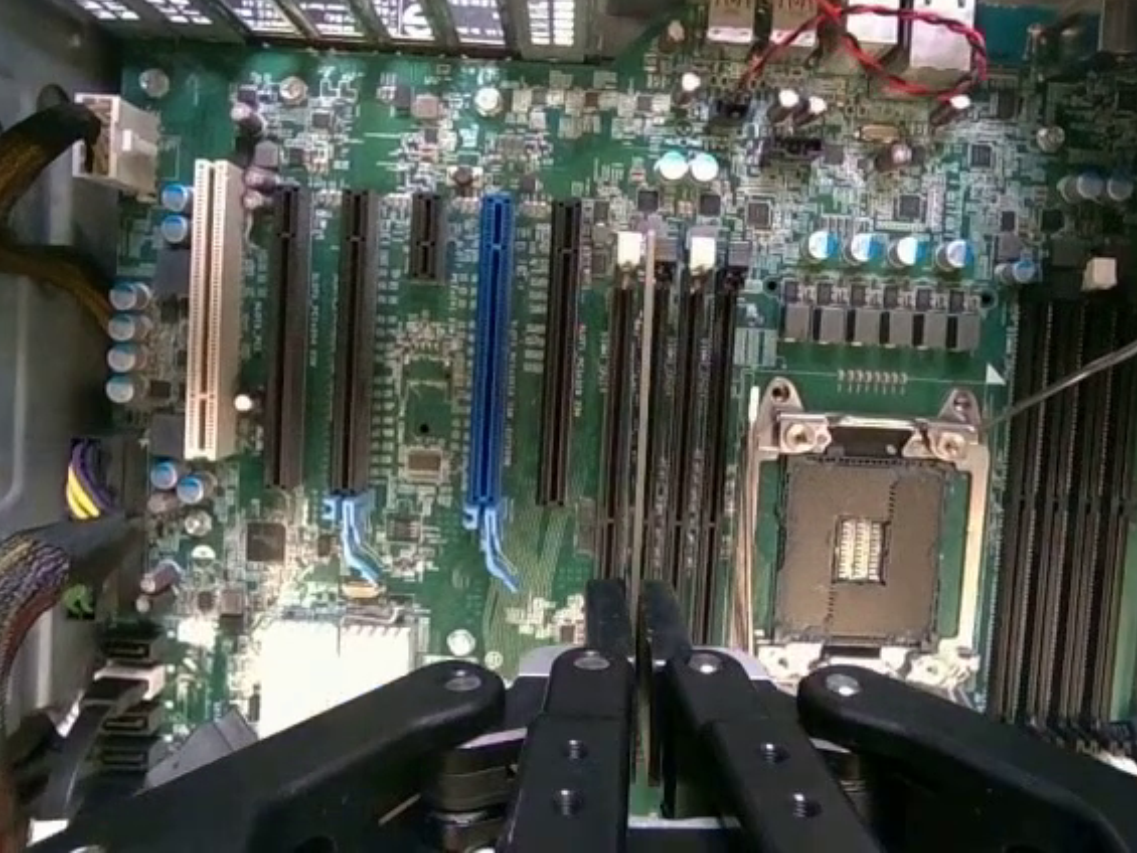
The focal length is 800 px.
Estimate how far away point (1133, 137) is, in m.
0.238
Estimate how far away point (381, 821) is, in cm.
9.1
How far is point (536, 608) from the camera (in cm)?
24.2
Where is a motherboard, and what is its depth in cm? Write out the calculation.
Pixel: (479, 334)
Endpoints: (109, 391), (1018, 354)
Span in pixels = sqrt((1018 - 109)**2 + (391 - 354)**2) = 910 px
True span ~ 27.1 cm
Depth = focal length * true span / span in pixels = 800 * 27.1 / 910 = 23.8 cm
